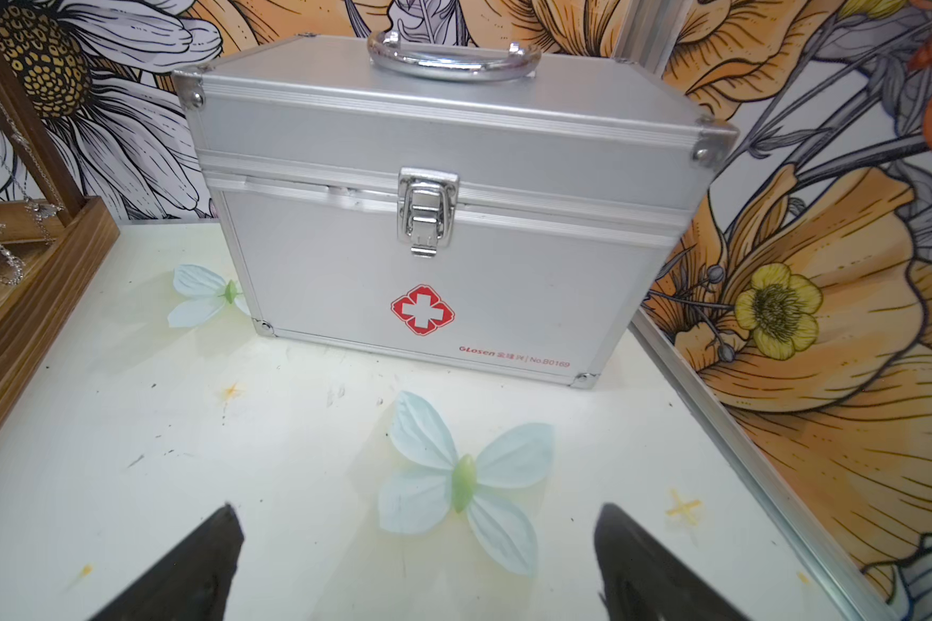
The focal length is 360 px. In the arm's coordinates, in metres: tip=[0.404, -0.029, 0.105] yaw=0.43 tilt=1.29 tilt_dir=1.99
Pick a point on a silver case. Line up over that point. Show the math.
Silver case: pixel (583, 156)
Where the gripper would land: (410, 610)
Error right in the image ≈ 0.073 m
Error up in the image ≈ 0.127 m
Image right, in the arm's axes = (cos(yaw), sin(yaw)) = (cos(0.43), sin(0.43)) = (0.909, 0.417)
Image up, in the arm's axes = (-sin(yaw), cos(yaw)) = (-0.417, 0.909)
Move = error right * image right + error up * image up = 0.073 * (0.909, 0.417) + 0.127 * (-0.417, 0.909) = (0.013, 0.146) m
New position = tip + move = (0.404, -0.029) + (0.013, 0.146) = (0.417, 0.117) m
Distance to move = sqrt(0.013^2 + 0.146^2) = 0.147 m
Lined up already (within 0.02 m)? 0.147 >= 0.02, so no
